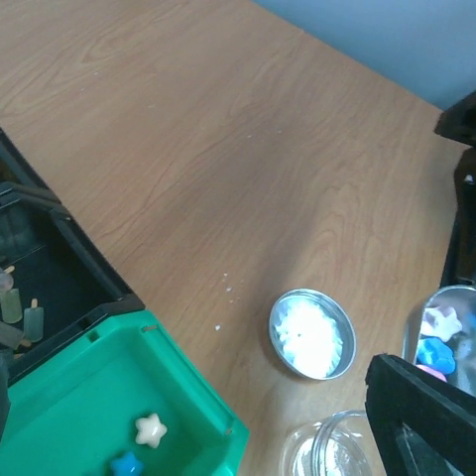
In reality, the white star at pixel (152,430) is 2.1 cm wide.
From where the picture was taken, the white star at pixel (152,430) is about 28.1 cm away.
